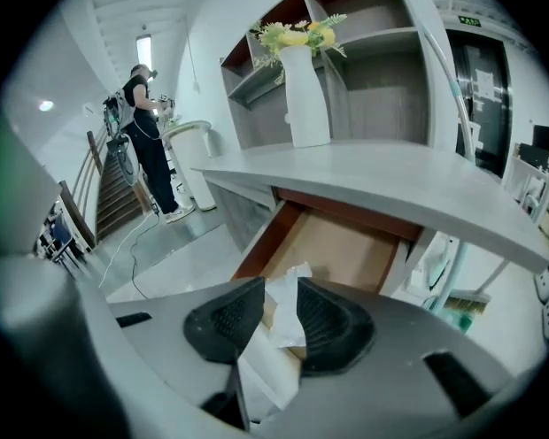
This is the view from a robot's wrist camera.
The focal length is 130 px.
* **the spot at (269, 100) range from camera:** 54.4 cm
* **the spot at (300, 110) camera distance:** 24.0 cm
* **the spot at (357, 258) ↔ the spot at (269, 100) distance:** 77.8 cm
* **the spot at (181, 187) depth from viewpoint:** 244.9 cm
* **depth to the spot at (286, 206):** 23.0 cm
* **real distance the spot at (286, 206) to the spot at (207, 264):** 63.3 cm
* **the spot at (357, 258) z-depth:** 17.3 cm
